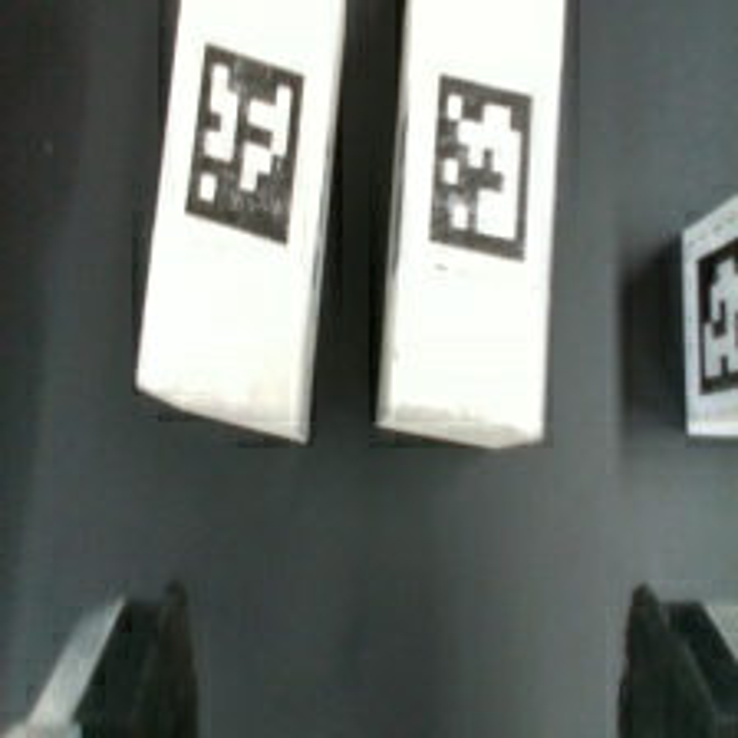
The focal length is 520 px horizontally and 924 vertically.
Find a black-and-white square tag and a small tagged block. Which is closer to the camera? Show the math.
Black-and-white square tag: pixel (242, 176), depth ≈ 10.0 cm
Small tagged block: pixel (709, 245), depth ≈ 12.8 cm
Comparison: 10.0 < 12.8
Closer to the camera: black-and-white square tag
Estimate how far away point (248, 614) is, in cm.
12.4
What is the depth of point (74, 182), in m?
0.127
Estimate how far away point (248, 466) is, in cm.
12.6
